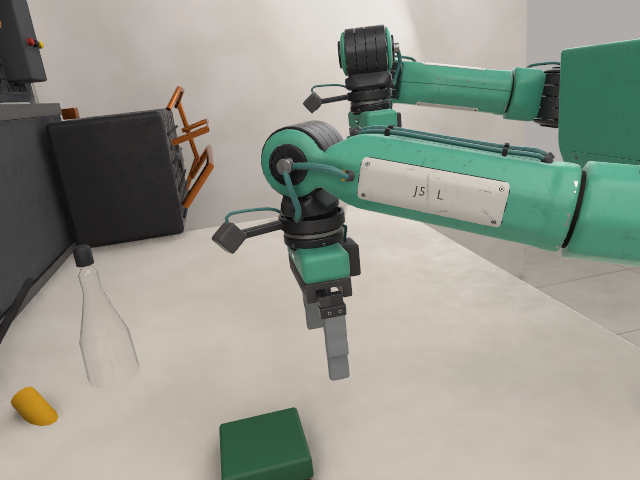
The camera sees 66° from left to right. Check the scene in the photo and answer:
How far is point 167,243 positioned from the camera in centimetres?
155.5

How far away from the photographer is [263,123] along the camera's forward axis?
242.3cm

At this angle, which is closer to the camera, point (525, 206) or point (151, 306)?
point (525, 206)

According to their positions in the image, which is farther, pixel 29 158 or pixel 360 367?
pixel 29 158

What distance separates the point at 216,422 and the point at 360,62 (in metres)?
0.552

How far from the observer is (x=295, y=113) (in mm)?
2443

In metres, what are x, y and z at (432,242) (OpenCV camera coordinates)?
(0.292, 0.007, 1.288)

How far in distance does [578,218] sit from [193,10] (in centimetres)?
223.2

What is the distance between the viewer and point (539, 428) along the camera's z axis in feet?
1.947

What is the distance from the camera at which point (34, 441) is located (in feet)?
2.215

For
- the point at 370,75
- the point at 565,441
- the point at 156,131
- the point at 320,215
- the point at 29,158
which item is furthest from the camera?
the point at 156,131

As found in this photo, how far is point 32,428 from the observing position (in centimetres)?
70.4

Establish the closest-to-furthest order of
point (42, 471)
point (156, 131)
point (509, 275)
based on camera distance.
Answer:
point (42, 471)
point (509, 275)
point (156, 131)

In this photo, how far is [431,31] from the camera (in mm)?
2477

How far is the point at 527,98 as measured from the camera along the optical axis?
1.050 m

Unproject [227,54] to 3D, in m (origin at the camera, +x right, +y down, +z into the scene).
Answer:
(-0.430, -0.863, 2.304)

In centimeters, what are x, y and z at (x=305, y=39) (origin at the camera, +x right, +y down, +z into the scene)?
(-6.9, -95.5, 236.0)

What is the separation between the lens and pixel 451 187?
16.60 inches

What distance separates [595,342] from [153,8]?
2.186 m

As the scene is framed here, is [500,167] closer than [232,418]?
Yes

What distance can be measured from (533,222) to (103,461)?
57.6 cm

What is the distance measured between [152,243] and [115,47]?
113.1 centimetres

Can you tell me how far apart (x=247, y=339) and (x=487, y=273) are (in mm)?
526
